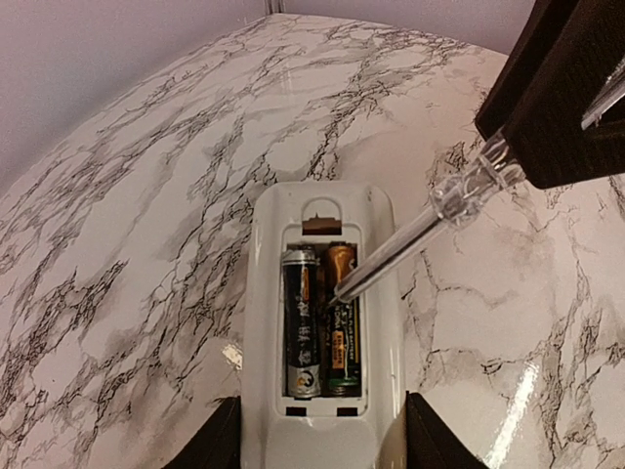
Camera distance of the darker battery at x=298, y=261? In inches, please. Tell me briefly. Maybe 3.8 in.
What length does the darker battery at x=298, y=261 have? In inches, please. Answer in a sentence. It comes to about 1.7 in.
